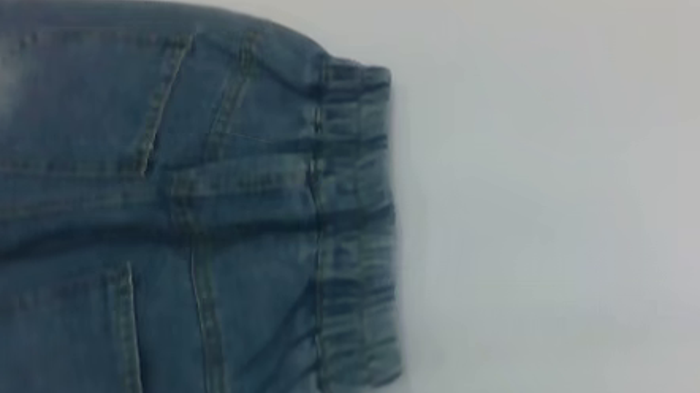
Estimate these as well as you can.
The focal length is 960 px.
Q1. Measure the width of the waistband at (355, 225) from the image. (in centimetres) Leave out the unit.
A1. 3.9

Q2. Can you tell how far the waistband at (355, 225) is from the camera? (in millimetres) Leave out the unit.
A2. 504

